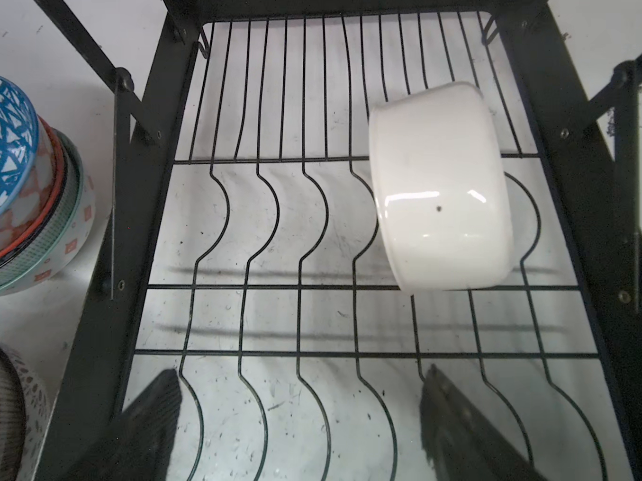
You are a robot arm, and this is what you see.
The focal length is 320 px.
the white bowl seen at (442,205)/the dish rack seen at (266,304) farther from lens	The dish rack.
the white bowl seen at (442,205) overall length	9.2 centimetres.
